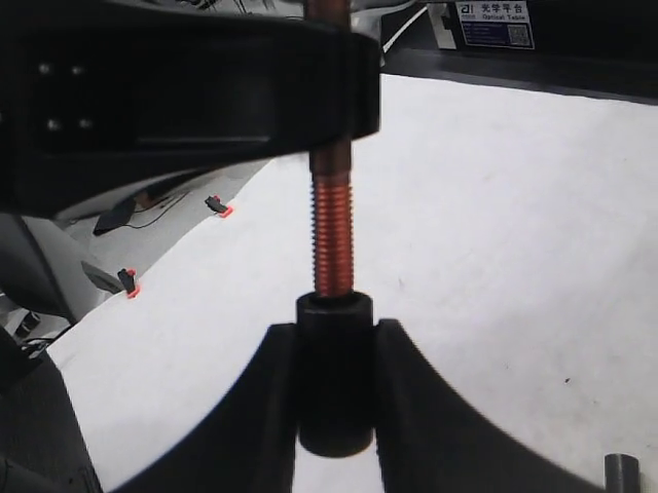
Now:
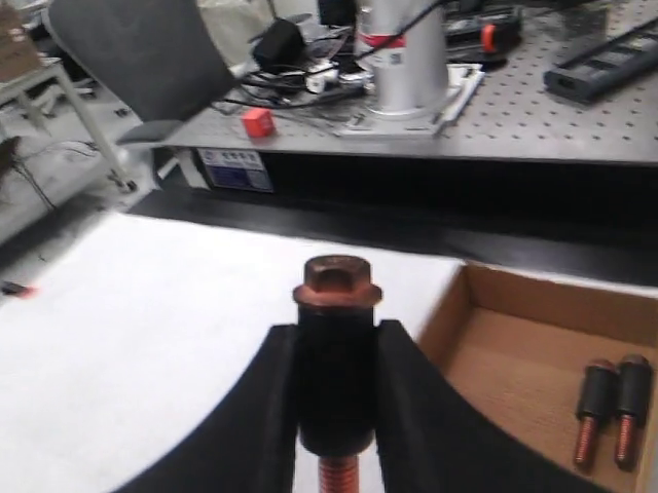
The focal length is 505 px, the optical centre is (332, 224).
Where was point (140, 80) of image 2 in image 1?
out of view
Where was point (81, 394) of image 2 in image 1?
[361, 218]
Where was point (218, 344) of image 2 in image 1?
[487, 188]
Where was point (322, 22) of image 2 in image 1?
out of view
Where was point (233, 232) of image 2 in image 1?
[494, 88]
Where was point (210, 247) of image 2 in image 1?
[469, 101]
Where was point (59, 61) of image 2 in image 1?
out of view
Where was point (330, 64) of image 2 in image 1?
out of view
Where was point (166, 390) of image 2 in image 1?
[438, 222]
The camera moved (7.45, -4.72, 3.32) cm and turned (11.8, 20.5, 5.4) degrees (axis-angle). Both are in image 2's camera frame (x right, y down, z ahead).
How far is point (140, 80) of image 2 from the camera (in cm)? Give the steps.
Same point in image 1: out of view, so can't triangulate
Depth by eye ≈ 131.4 cm
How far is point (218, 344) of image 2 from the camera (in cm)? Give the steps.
Same point in image 1: (487, 188)
Lens distortion: small
With the camera's turn undone = (487, 188) rotated by (-11.8, -20.5, -5.4) degrees = (303, 287)
Disparity in x = 303 - 218 = 85 px
Pixels from centre = 303 - 332 = -29 px
Depth = (focal length · move right - pixels from centre · move ahead) / disparity = (505 · 7.45 - (-29) · 3.32) / 85 = (3762.25 - (-96.28)) / 85 = 3858.53 / 85 = 45.4 cm
